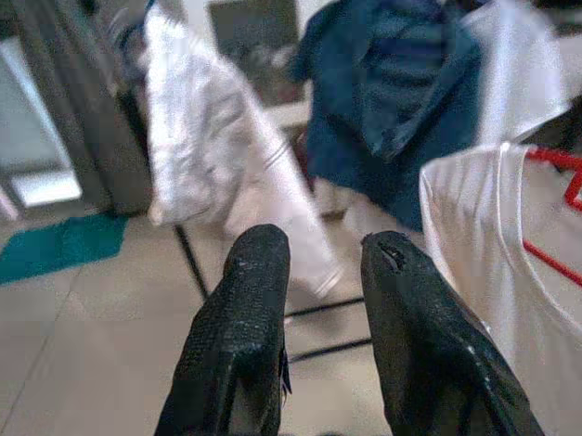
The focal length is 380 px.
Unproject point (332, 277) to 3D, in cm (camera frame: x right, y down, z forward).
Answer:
(6.6, 9.5, 59.2)

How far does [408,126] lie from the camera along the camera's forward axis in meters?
0.567

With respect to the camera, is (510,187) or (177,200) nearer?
(510,187)

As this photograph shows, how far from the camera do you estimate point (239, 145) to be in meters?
0.554

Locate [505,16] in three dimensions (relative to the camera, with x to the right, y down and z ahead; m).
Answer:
(0.319, -0.301, 0.553)

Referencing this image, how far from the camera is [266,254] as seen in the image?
0.081 meters

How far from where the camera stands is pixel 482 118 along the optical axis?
0.620m

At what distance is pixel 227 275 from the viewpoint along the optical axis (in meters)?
0.076

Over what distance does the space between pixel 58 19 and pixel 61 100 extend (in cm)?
24.2

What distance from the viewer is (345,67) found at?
2.040ft

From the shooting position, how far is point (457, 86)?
1.912 feet

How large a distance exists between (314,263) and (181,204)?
0.243 m

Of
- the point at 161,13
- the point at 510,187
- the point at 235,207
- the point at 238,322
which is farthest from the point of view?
the point at 235,207

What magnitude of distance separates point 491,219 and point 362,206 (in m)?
0.535

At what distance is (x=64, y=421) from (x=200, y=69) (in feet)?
2.891

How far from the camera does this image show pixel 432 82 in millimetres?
588

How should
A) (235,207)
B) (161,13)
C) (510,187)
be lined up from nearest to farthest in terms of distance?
(510,187)
(161,13)
(235,207)

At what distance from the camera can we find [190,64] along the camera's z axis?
50.7cm

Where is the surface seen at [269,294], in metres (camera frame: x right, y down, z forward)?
(-0.004, 0.014, 0.070)

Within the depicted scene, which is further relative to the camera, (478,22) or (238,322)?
(478,22)

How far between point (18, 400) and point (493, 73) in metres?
1.270

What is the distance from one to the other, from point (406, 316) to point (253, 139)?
488 mm

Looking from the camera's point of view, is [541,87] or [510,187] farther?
[541,87]
